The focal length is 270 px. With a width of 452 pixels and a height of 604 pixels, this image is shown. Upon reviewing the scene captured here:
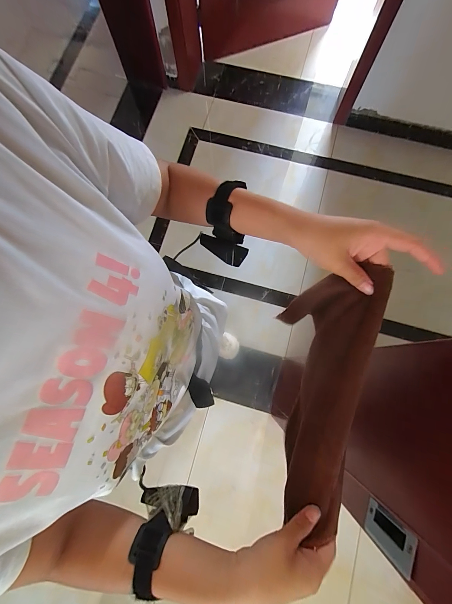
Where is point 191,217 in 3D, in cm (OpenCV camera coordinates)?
(-4.8, -11.9, 38.6)

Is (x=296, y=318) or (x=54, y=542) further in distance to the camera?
(x=296, y=318)

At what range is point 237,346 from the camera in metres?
1.307

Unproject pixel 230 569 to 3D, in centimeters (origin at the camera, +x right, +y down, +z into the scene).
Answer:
(0.5, 26.9, 27.5)

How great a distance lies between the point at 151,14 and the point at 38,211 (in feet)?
5.994

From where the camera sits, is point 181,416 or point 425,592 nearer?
point 425,592

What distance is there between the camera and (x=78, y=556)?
0.984 ft

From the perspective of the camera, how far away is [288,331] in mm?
1334

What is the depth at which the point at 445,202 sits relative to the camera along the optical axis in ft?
4.625

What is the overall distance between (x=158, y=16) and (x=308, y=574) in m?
2.052

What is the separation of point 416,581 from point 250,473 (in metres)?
1.172

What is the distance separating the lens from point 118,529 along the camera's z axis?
322mm

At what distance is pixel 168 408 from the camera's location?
0.318 m

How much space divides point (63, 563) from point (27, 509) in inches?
7.05

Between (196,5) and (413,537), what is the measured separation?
90.31 inches

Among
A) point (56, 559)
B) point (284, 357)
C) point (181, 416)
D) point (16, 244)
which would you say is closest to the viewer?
point (16, 244)

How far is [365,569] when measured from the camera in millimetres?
1236

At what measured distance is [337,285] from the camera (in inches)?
13.06

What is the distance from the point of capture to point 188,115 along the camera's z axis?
1785 millimetres

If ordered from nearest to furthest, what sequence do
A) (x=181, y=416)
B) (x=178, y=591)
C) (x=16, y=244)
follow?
(x=16, y=244)
(x=178, y=591)
(x=181, y=416)

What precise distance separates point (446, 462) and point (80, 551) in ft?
1.544

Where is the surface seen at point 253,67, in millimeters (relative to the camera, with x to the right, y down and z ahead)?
(167, -1424, 1657)

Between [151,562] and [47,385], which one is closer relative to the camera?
[47,385]
